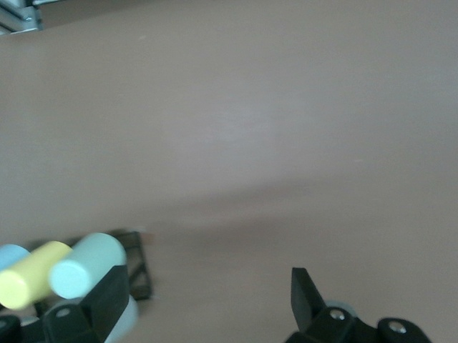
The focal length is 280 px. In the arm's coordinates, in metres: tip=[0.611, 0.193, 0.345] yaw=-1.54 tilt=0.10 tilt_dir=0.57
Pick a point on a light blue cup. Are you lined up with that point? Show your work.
Light blue cup: at (9, 255)
Where the gripper would land: (232, 198)
Gap right in the picture ≈ -0.349 m
Gap up in the picture ≈ -0.073 m
Picture right, in the arm's axes = (cos(yaw), sin(yaw)) = (cos(-1.54), sin(-1.54)) = (0.031, -1.000)
Picture up, in the arm's axes = (-sin(yaw), cos(yaw)) = (1.000, 0.031)
Move = gap right * picture right + gap up * picture up = -0.349 * (0.031, -1.000) + (-0.073) * (1.000, 0.031) = (-0.084, 0.347) m
New position = tip + move = (0.611, 0.193) + (-0.084, 0.347) = (0.527, 0.540) m
Length of the move = sqrt((-0.084)^2 + 0.347^2) = 0.357 m
Lined up (within 0.02 m)? 0.357 >= 0.02, so no
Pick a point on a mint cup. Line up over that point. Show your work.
Mint cup: at (86, 266)
Where the gripper would land: (232, 198)
Gap right in the picture ≈ -0.196 m
Gap up in the picture ≈ -0.071 m
Picture right, in the arm's axes = (cos(yaw), sin(yaw)) = (cos(-1.54), sin(-1.54)) = (0.031, -1.000)
Picture up, in the arm's axes = (-sin(yaw), cos(yaw)) = (1.000, 0.031)
Move = gap right * picture right + gap up * picture up = -0.196 * (0.031, -1.000) + (-0.071) * (1.000, 0.031) = (-0.077, 0.194) m
New position = tip + move = (0.611, 0.193) + (-0.077, 0.194) = (0.534, 0.387) m
Length of the move = sqrt((-0.077)^2 + 0.194^2) = 0.209 m
Already lined up (within 0.02 m)? 0.209 >= 0.02, so no
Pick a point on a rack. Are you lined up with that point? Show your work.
Rack: at (139, 264)
Where the gripper would land: (232, 198)
Gap right in the picture ≈ -0.176 m
Gap up in the picture ≈ -0.121 m
Picture right, in the arm's axes = (cos(yaw), sin(yaw)) = (cos(-1.54), sin(-1.54)) = (0.031, -1.000)
Picture up, in the arm's axes = (-sin(yaw), cos(yaw)) = (1.000, 0.031)
Move = gap right * picture right + gap up * picture up = -0.176 * (0.031, -1.000) + (-0.121) * (1.000, 0.031) = (-0.126, 0.172) m
New position = tip + move = (0.611, 0.193) + (-0.126, 0.172) = (0.485, 0.365) m
Length of the move = sqrt((-0.126)^2 + 0.172^2) = 0.213 m
Lined up (within 0.02 m)? 0.213 >= 0.02, so no
